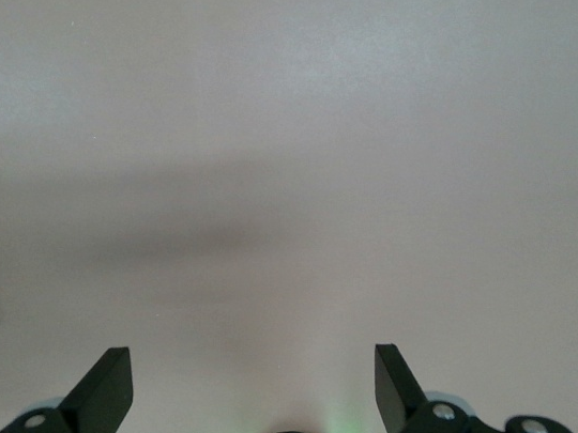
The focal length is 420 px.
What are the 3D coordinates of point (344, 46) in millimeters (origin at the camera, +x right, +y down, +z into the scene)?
(75, -232, 556)

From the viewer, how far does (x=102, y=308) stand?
669 mm

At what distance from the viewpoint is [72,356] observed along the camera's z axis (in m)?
0.695

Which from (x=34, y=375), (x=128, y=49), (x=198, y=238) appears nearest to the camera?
(x=128, y=49)

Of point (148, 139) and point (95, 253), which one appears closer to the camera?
point (148, 139)

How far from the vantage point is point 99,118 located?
0.583m

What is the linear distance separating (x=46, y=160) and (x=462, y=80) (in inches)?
24.02

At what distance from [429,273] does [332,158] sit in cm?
23.7

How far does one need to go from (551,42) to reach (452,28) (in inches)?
5.38

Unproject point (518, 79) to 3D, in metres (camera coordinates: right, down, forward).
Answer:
(0.317, -0.189, 0.568)

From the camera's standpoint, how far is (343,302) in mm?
663

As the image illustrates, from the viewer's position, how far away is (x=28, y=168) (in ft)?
1.981

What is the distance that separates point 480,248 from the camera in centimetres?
63.7

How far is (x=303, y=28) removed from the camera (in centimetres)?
54.9

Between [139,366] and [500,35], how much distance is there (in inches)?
29.33

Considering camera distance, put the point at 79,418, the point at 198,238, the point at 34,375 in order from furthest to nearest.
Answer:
1. the point at 34,375
2. the point at 198,238
3. the point at 79,418

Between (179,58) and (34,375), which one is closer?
(179,58)

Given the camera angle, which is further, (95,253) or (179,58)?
(95,253)

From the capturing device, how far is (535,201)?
0.616 metres

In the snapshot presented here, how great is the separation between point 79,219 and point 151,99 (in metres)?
0.218

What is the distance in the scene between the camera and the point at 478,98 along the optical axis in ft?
1.886

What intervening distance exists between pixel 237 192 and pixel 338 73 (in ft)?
0.734

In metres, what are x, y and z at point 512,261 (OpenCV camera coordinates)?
(0.343, 0.069, 0.642)
